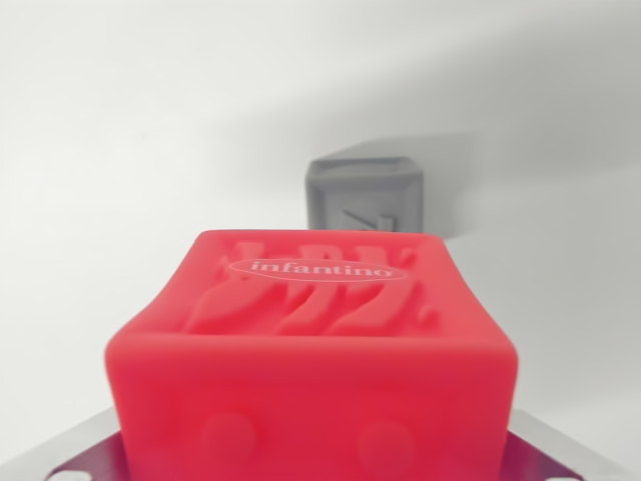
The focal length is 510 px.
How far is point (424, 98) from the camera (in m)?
0.273
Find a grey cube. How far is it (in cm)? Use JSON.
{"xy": [355, 194], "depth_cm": 23.5}
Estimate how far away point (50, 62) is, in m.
0.269
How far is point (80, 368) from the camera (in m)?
0.321
